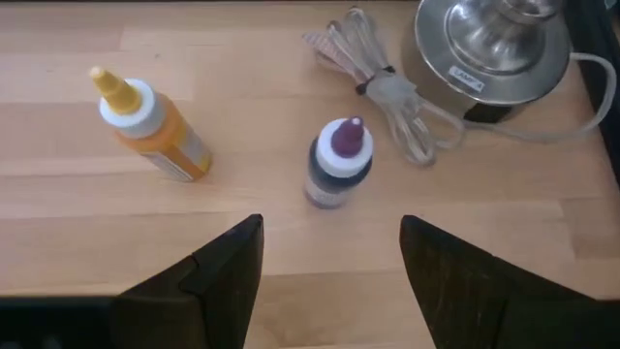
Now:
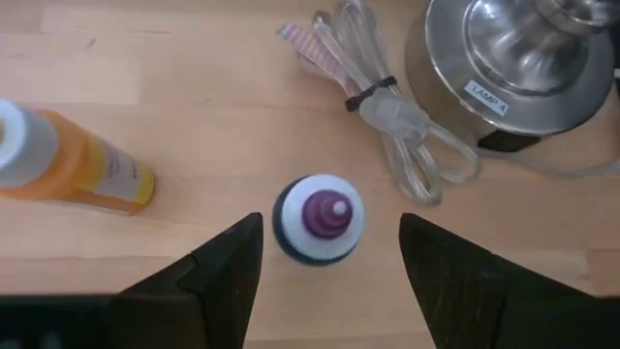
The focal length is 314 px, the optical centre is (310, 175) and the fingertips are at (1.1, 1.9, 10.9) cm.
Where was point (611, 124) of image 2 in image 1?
[576, 96]
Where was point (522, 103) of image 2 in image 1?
[496, 81]
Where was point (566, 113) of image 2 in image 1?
[533, 86]
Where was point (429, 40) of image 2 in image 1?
[419, 39]
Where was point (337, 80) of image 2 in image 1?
[348, 72]
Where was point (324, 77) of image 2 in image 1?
[337, 70]
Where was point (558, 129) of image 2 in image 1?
[528, 99]
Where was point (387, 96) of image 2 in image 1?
[387, 79]
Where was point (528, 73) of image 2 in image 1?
[499, 57]
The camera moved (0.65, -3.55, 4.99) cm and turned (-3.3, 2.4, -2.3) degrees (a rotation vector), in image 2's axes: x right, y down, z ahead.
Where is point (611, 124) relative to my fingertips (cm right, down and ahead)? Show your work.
In image 1: (576, 96)
Lens distortion: small
Without the rotation = (576, 96) rotated by (3.3, -2.4, 2.3) degrees = (561, 90)
Parallax in x = 561 - 611 = -50 px
Pixels from centre = 561 - 310 = 251 px
Depth = (focal length · move right - pixels from centre · move ahead) / parallax = (314 · 0.65 - 251 · 4.99) / (-50) = (204.1 - 1252.49) / (-50) = -1048.39 / (-50) = 21.0 cm
Right of the camera ≈ 20.4 cm
Down from the camera ≈ -3.4 cm
Offset = (right, down, depth) - fingertips = (20.4, -3.4, 21.0) - (1.1, 1.9, 10.9) = (19.3, -5.3, 10.1) cm
Between the fingers? no
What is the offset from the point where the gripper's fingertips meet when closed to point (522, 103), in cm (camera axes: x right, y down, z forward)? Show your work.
In image 1: (496, 81)
Lens distortion: small
Without the rotation = (496, 81) rotated by (3.3, -2.4, 2.3) degrees = (486, 71)
Parallax in x = 486 - 522 = -36 px
Pixels from centre = 486 - 310 = 176 px
Depth = (focal length · move right - pixels from centre · move ahead) / parallax = (314 · 0.65 - 176 · 4.99) / (-36) = (204.1 - 878.24) / (-36) = -674.14 / (-36) = 18.7 cm
Right of the camera ≈ 12.8 cm
Down from the camera ≈ -4.3 cm
Offset = (right, down, depth) - fingertips = (12.8, -4.3, 18.7) - (1.1, 1.9, 10.9) = (11.7, -6.2, 7.8) cm
Between the fingers? no
